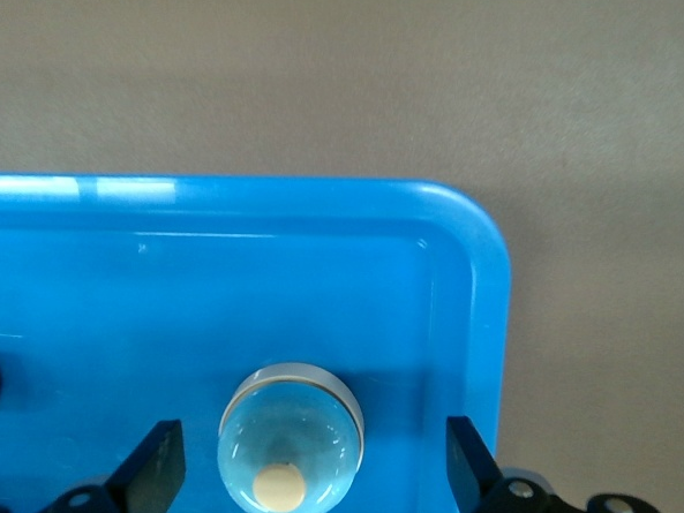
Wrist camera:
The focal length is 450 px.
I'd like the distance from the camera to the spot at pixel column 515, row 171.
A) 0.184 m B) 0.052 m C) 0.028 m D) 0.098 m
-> A
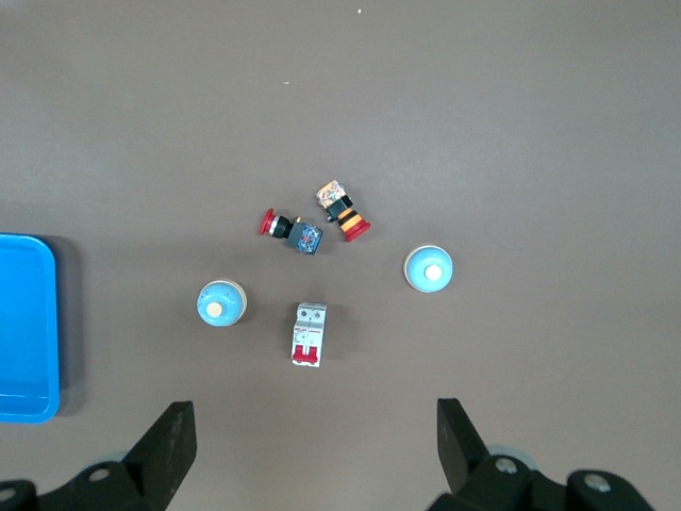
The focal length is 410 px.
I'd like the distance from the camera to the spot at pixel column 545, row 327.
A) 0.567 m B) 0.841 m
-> A
